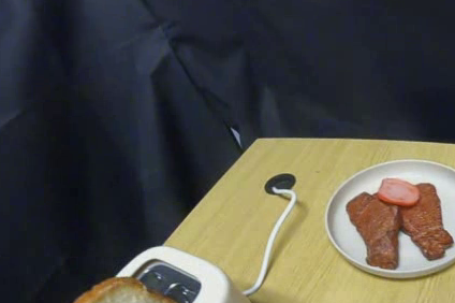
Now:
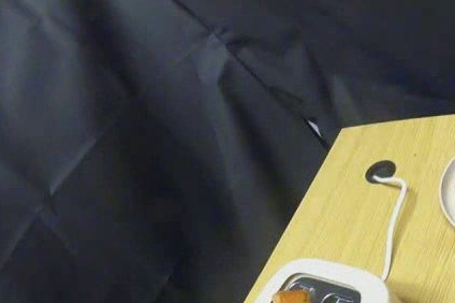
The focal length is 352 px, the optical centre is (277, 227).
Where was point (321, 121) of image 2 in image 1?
[243, 130]
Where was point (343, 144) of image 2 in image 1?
[254, 153]
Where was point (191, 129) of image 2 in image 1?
[114, 116]
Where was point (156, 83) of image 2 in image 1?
[93, 65]
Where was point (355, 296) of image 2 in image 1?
[197, 287]
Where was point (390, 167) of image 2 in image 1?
[290, 180]
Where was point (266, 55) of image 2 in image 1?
[205, 56]
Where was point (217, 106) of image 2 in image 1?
[144, 98]
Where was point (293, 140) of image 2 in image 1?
[211, 143]
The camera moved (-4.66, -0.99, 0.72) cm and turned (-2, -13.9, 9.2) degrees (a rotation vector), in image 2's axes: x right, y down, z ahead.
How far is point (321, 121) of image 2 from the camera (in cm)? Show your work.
In image 1: (243, 130)
Lens distortion: too large to triangulate
Depth ≈ 101.5 cm
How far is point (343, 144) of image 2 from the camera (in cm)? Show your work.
In image 1: (254, 153)
Lens distortion: too large to triangulate
Depth ≈ 71.9 cm
